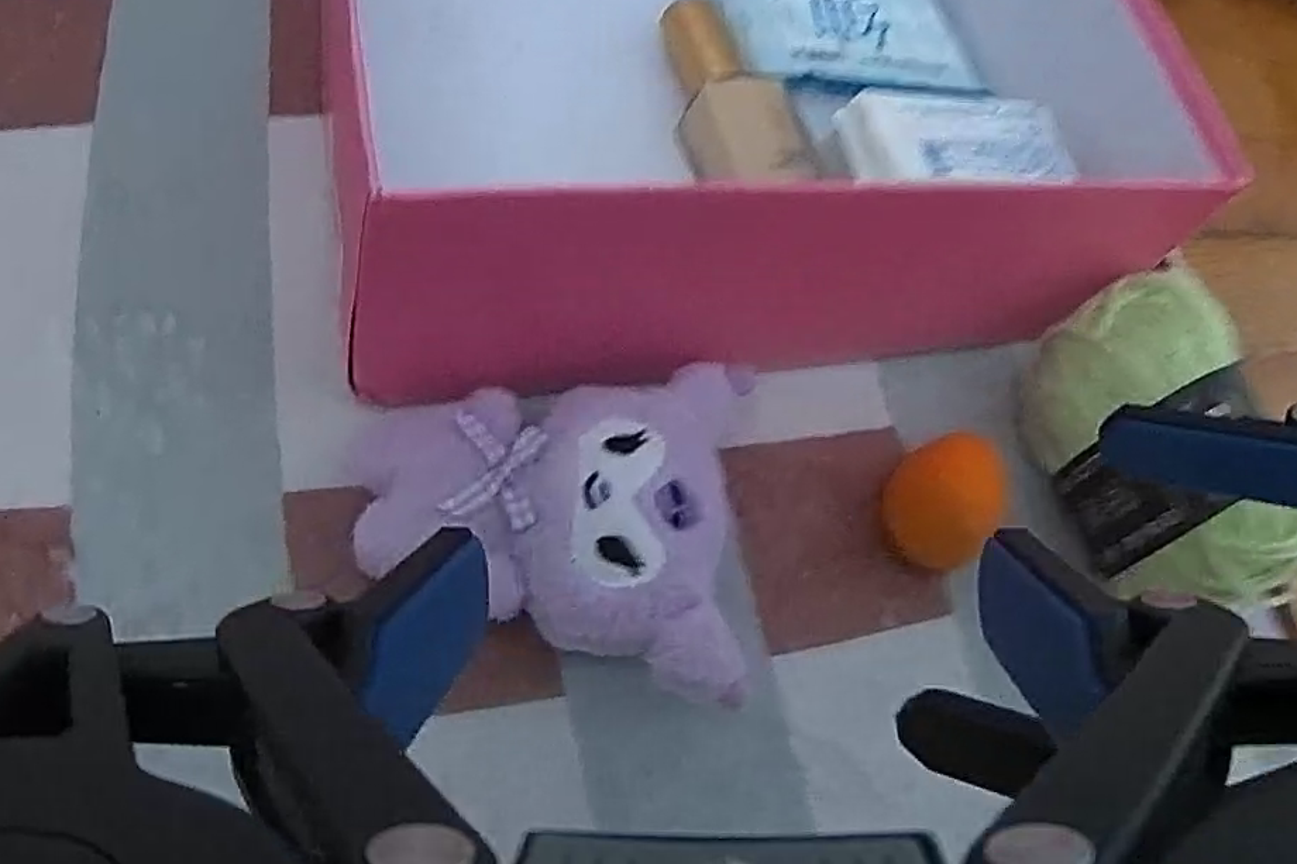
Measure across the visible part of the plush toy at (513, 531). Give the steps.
Physical size ~ 10.2 cm
Edges: (354, 530), (726, 534)
Size in pixels = sqrt((726 - 354)**2 + (534 - 530)**2) = 372 px
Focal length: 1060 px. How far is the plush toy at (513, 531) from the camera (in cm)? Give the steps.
Depth = focal length * physical size / size in pixels = 1060 * 10.2 / 372 = 29.1 cm
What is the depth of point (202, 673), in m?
0.085
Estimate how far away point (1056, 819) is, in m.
0.061
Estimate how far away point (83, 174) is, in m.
0.305
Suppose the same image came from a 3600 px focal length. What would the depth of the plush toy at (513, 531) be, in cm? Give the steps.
Depth = focal length * physical size / size in pixels = 3600 * 10.2 / 372 = 98.7 cm
